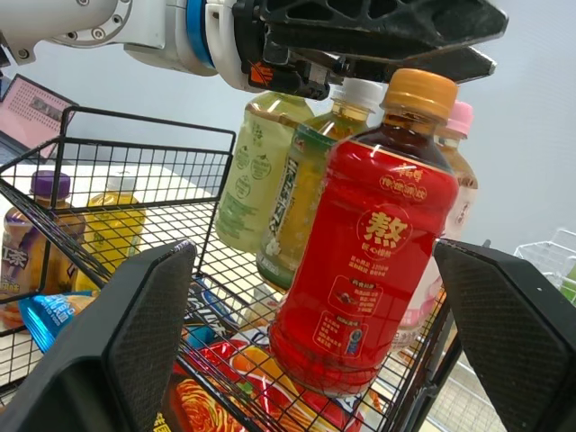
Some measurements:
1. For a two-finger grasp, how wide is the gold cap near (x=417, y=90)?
I'd say 1.4 centimeters.
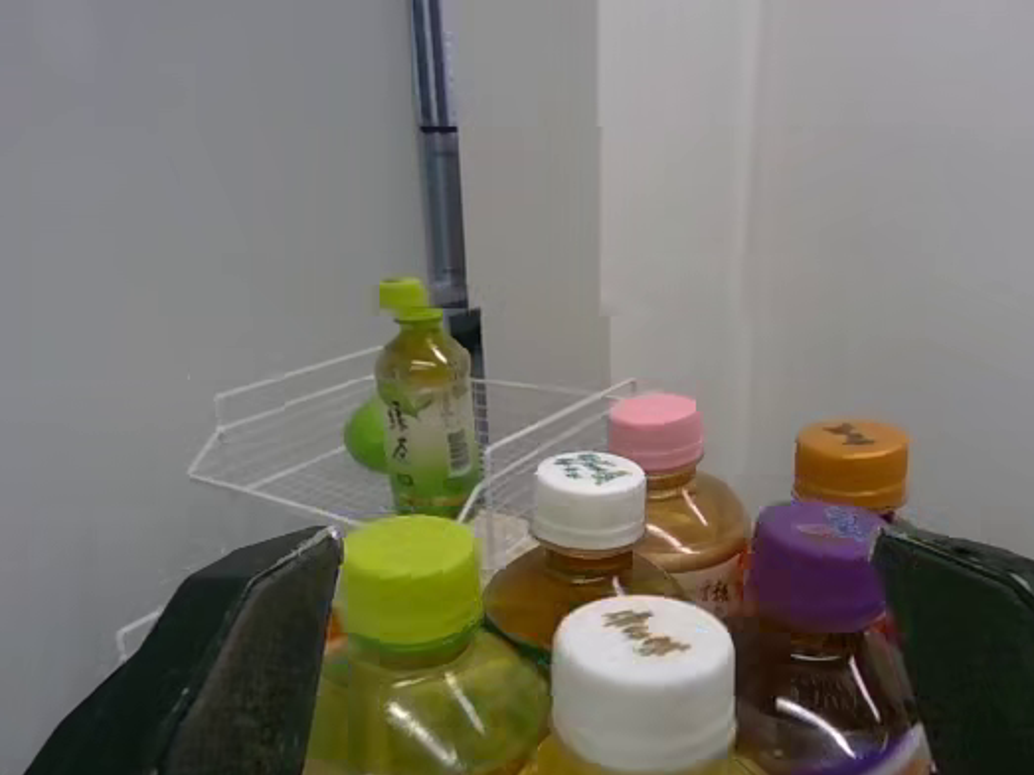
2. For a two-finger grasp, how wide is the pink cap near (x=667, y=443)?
I'd say 3.5 centimeters.
